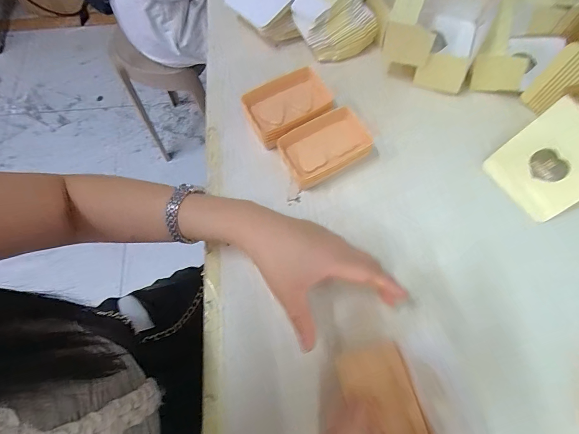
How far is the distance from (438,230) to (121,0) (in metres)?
0.766

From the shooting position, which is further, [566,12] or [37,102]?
[37,102]

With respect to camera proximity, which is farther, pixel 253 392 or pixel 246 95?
pixel 246 95

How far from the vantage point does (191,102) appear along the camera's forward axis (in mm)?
1351

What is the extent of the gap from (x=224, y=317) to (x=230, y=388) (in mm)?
69

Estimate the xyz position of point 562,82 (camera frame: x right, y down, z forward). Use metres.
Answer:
(0.314, -0.156, 0.385)

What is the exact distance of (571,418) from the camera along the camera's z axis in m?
0.319

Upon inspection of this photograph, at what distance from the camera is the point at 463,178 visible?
40.2 cm

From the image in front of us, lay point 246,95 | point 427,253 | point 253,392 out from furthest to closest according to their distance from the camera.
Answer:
1. point 246,95
2. point 427,253
3. point 253,392

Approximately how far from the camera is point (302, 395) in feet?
1.059

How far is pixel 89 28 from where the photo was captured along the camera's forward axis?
4.797ft

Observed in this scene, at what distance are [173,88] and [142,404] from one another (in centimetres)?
79.5

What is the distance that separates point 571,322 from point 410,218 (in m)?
0.188

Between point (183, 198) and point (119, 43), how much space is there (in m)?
1.354

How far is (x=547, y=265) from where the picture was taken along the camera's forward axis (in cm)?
36.2

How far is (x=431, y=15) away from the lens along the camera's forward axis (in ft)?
1.477

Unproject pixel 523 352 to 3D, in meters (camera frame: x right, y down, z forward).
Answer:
(0.237, 0.137, 0.337)

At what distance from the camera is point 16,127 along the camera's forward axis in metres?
1.339

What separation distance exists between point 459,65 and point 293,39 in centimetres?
22.5

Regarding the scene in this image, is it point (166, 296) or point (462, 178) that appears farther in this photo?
point (166, 296)

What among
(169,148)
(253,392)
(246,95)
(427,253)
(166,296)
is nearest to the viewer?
(253,392)

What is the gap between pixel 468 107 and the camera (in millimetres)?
438

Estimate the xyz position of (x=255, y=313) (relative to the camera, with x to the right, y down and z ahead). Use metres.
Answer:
(-0.037, 0.105, 0.362)
